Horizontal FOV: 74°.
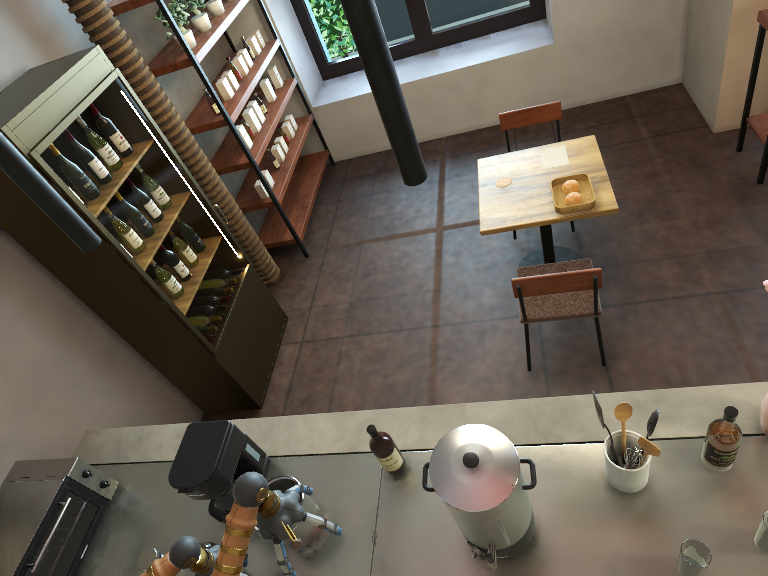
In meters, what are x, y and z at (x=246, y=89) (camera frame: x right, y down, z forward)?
(-1.010, -1.458, 3.756)

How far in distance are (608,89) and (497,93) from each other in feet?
3.132

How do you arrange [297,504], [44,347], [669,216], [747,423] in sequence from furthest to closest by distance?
[669,216] > [44,347] > [747,423] > [297,504]

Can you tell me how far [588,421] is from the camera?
171.0cm

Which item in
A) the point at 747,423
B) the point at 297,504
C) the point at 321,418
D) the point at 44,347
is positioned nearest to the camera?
the point at 297,504

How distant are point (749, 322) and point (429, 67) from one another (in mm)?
3327

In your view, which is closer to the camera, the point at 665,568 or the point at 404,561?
the point at 665,568

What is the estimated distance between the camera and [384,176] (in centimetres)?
484.5

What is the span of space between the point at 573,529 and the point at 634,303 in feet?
6.243

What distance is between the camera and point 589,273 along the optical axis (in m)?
2.312

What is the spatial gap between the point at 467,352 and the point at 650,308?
43.03 inches

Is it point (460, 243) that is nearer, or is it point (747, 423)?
point (747, 423)

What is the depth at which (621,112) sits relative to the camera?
4.360 m

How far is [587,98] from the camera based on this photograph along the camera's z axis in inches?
179.73

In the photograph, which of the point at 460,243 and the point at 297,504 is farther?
the point at 460,243

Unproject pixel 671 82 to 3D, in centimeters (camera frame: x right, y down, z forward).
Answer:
(246.8, -176.4, 438.8)

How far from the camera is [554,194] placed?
278.5cm

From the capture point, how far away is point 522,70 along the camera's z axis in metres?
4.443

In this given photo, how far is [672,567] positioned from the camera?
1.372 m

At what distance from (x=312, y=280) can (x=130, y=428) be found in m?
2.004

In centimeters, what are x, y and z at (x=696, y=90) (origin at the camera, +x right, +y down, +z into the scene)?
(247.9, -156.7, 405.6)

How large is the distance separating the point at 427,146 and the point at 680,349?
9.935 feet

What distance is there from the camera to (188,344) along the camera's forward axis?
9.550 ft
